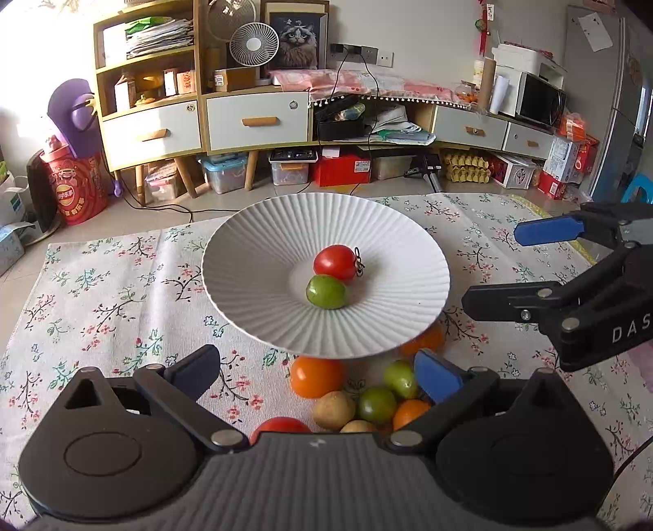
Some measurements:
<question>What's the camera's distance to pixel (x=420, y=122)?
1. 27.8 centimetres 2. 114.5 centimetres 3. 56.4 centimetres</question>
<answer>2. 114.5 centimetres</answer>
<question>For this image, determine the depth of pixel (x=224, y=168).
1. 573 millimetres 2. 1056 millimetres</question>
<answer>2. 1056 millimetres</answer>
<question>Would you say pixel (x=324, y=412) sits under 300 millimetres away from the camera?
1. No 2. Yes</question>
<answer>2. Yes</answer>
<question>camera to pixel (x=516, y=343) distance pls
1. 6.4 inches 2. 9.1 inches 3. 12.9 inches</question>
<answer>2. 9.1 inches</answer>
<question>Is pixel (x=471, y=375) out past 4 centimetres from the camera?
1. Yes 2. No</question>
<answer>1. Yes</answer>
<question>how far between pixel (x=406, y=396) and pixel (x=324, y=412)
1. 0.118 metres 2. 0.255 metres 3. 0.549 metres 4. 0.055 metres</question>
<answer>4. 0.055 metres</answer>
